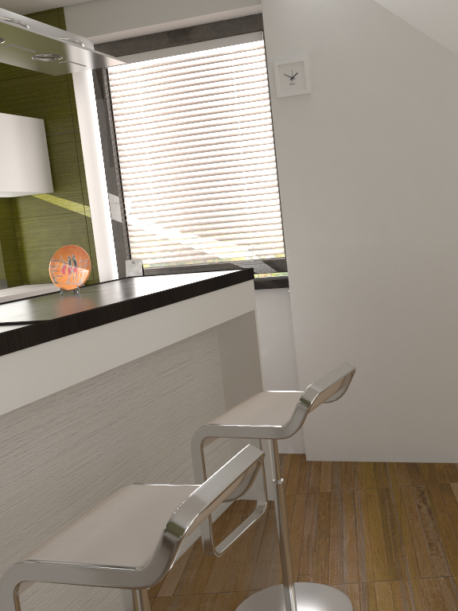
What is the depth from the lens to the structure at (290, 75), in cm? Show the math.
Edge pixels: (290, 60), (293, 95)
Real size across the line of sight ≈ 18.2 cm
Size in the image = √((293 - 290)² + (95 - 60)²) = 35 px
Focal length ≈ 710 px
Distance = focal length · real size / size in the image = 710 · 18.2 / 35 = 369.2 cm
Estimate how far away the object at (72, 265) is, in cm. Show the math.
Edge pixels: (69, 244), (69, 290)
Real size across the line of sight ≈ 18.0 cm
Size in the image = 290 - 244 = 46 px
Distance = focal length · real size / size in the image = 710 · 18.0 / 46 = 277.8 cm
